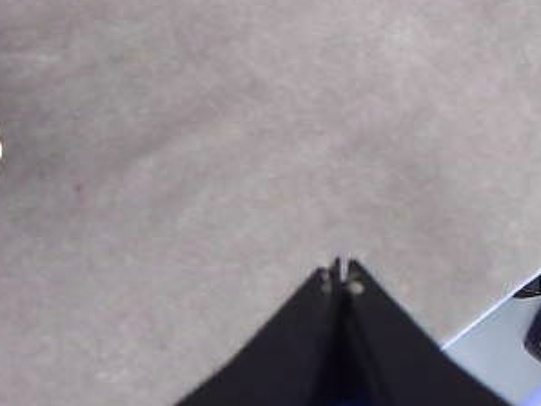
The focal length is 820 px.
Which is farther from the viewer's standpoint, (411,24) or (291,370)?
(411,24)

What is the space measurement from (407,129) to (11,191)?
0.626ft

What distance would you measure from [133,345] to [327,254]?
9.6cm

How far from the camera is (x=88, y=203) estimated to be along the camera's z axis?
1.166 feet

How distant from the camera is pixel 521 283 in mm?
420

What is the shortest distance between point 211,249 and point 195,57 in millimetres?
91

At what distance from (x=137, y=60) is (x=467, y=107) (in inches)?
6.94

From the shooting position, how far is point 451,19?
1.453 feet

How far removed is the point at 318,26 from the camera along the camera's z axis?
1.352ft

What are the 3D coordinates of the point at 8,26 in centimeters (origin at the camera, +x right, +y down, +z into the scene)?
(-11.2, -7.7, 36.1)

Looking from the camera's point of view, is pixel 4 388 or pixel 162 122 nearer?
pixel 4 388

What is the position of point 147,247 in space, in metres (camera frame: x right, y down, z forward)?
(-0.052, 0.018, 0.360)

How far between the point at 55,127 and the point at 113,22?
57 millimetres

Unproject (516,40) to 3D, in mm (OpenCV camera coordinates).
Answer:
(140, -92, 455)

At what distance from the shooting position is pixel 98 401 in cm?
34.1

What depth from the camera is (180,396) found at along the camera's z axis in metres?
0.352

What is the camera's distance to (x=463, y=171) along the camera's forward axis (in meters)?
0.423

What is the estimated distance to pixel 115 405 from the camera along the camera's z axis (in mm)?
343

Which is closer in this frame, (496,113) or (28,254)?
(28,254)

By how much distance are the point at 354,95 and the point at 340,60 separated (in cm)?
1.9

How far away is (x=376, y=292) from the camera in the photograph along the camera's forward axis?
119 millimetres

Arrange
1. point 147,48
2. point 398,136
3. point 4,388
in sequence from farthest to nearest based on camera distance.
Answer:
1. point 398,136
2. point 147,48
3. point 4,388

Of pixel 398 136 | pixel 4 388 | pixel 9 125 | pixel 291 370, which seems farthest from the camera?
pixel 398 136
